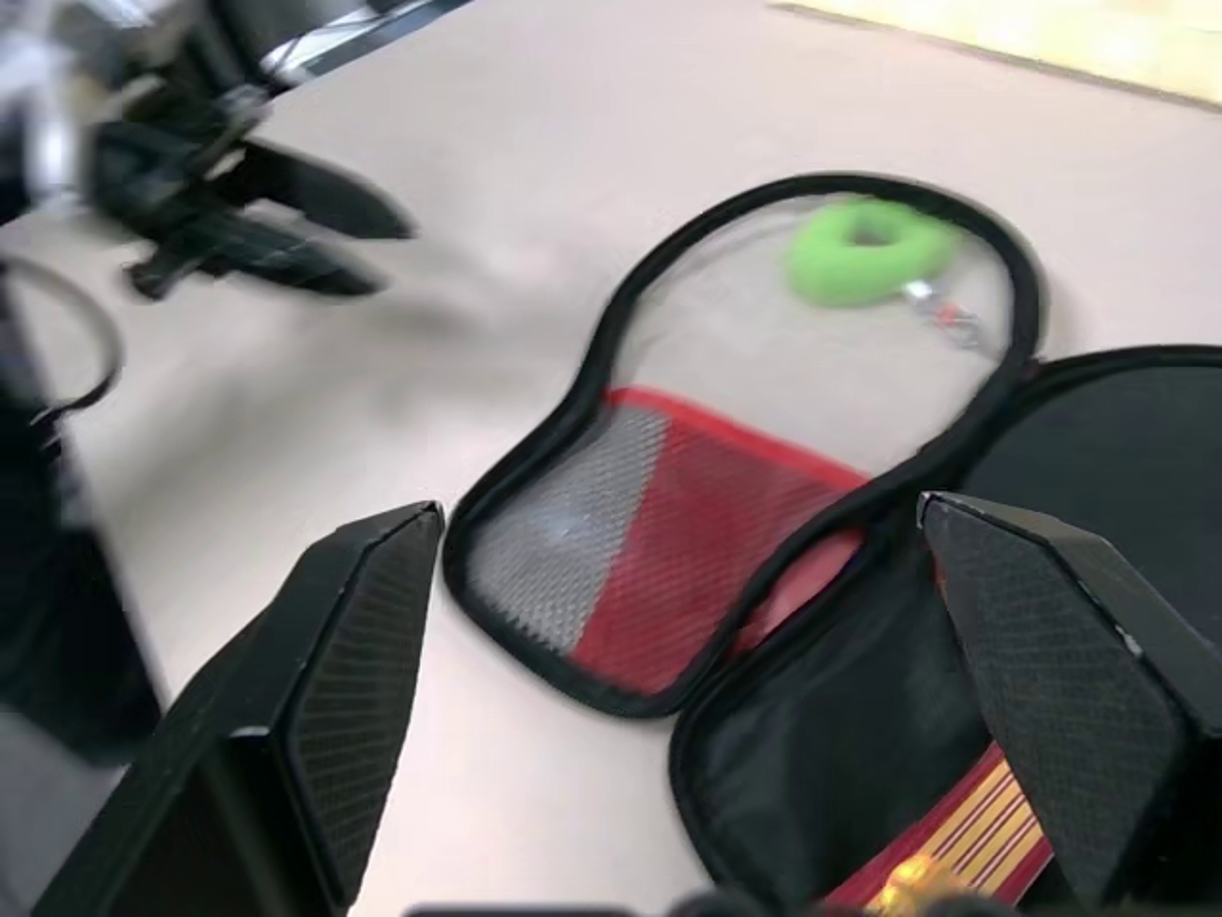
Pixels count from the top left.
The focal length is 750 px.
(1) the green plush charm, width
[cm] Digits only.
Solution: 7.3
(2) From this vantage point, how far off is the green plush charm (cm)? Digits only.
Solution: 33.6
